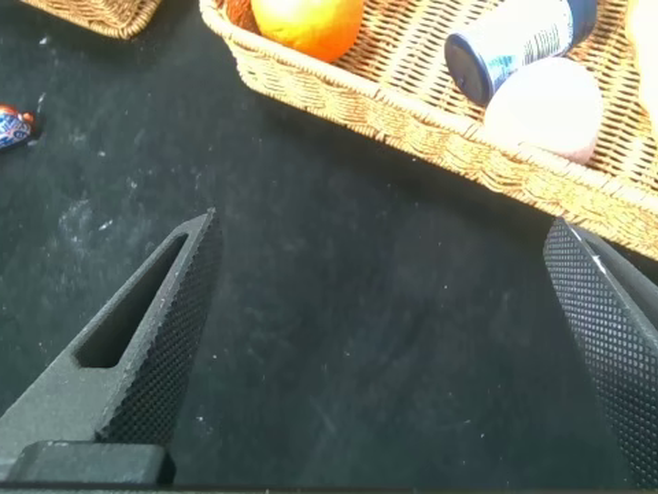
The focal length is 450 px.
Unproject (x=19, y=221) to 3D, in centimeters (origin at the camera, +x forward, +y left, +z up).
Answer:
(35.0, 23.6, 1.9)

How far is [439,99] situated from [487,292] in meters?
0.136

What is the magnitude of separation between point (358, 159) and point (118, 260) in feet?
0.616

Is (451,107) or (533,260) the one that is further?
(451,107)

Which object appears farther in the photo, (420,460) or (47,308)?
(47,308)

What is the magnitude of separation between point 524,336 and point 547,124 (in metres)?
0.127

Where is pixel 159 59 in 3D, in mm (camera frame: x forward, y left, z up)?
(360, 134, 149)

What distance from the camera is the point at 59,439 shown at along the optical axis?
0.235 feet

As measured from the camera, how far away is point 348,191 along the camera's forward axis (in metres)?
0.310

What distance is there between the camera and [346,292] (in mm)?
295

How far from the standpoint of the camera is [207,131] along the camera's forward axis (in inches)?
13.36

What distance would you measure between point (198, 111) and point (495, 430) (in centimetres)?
30.3

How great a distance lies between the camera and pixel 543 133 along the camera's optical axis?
0.237 meters

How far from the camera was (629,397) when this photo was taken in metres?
0.085

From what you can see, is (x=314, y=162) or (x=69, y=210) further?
(x=69, y=210)

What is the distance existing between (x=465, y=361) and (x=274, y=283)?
13.4 centimetres

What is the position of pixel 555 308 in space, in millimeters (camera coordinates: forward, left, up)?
(269, -141, -38)

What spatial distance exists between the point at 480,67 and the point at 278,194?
15.4 cm

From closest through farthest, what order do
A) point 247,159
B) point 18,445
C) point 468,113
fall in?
point 18,445
point 468,113
point 247,159

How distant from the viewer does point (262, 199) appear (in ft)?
1.049

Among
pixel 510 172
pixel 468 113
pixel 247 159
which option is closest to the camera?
pixel 510 172

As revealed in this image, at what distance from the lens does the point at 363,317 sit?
0.289m

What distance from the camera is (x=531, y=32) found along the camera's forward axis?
0.839 feet
